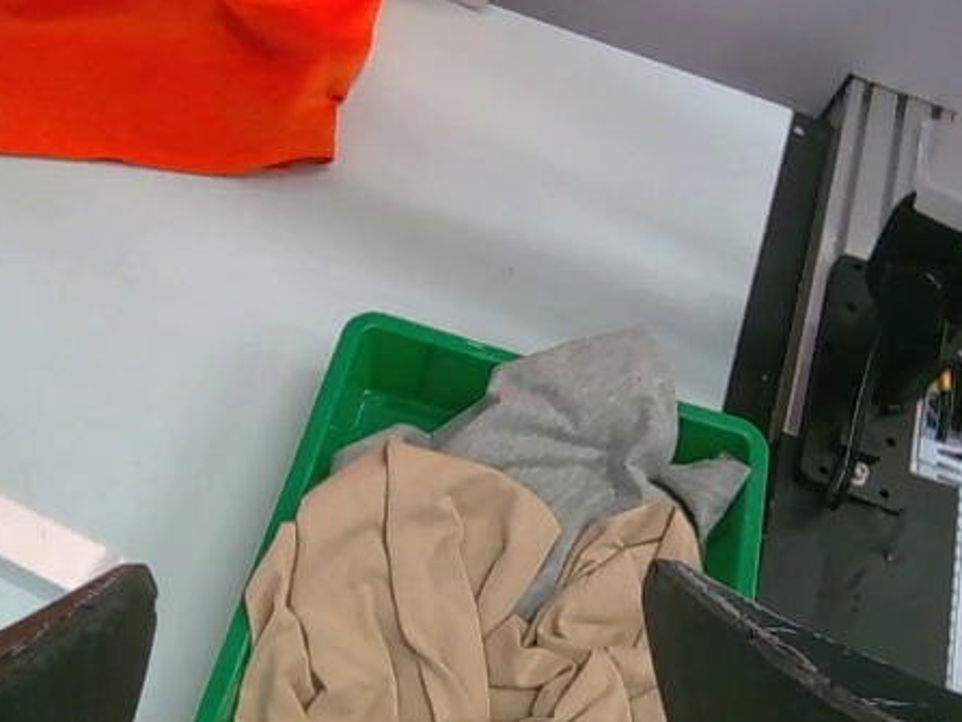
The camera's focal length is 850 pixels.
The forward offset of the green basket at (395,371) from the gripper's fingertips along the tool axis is 11.4 inches.
